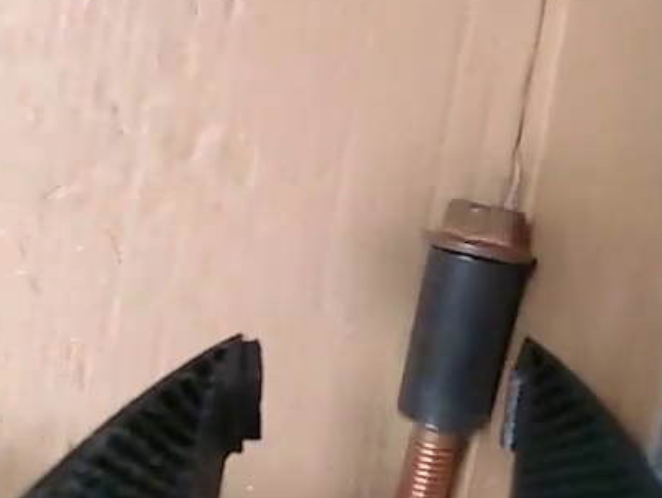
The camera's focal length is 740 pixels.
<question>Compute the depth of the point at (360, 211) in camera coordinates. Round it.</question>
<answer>Around 16 cm.</answer>
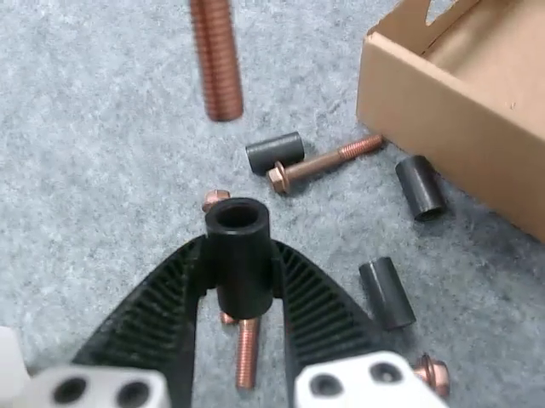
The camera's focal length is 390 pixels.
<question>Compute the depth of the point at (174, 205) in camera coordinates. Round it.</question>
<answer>Around 25 cm.</answer>
